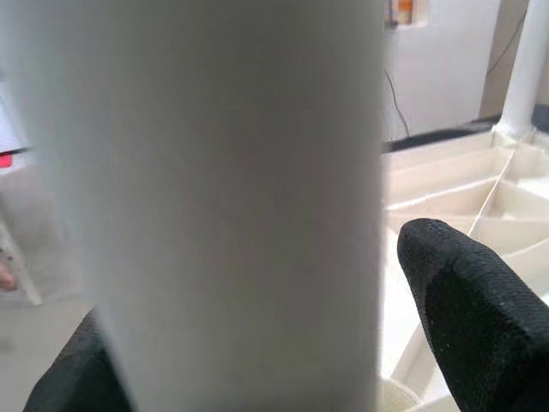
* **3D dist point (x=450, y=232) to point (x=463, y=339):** 2.6 centimeters
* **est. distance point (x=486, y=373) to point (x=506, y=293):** 1.4 centimeters
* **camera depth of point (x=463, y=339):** 6.6 centimeters
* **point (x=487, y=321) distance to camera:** 6.0 centimeters
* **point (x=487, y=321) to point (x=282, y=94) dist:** 5.2 centimeters
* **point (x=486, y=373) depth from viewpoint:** 6.0 centimeters
